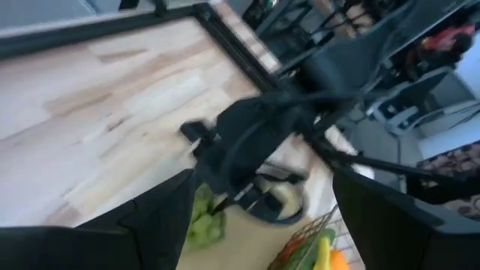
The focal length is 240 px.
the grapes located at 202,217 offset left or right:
left by 6.8 centimetres
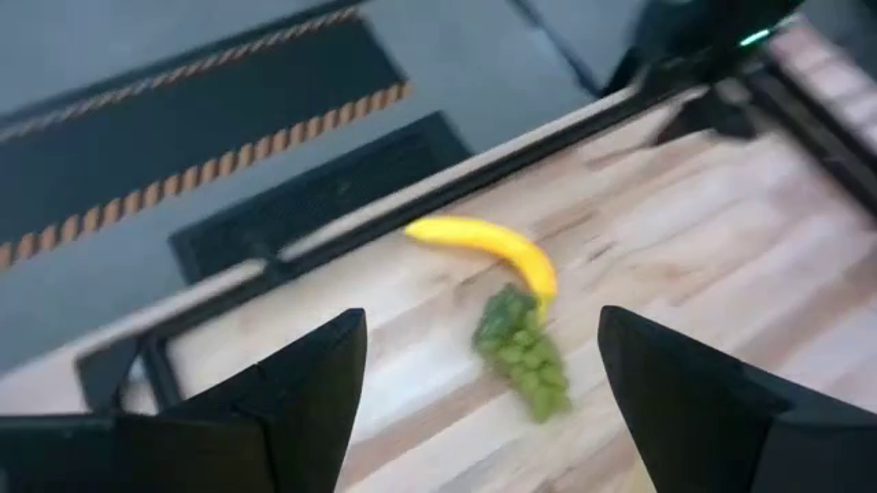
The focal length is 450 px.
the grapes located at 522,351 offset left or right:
right by 7.2 centimetres
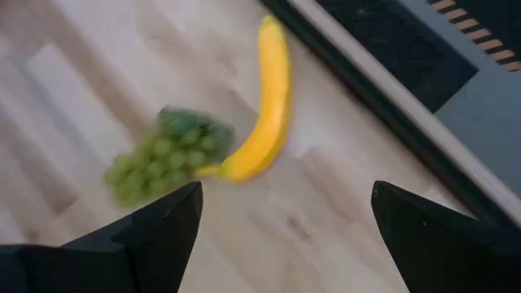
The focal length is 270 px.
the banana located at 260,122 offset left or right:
left by 1.2 centimetres
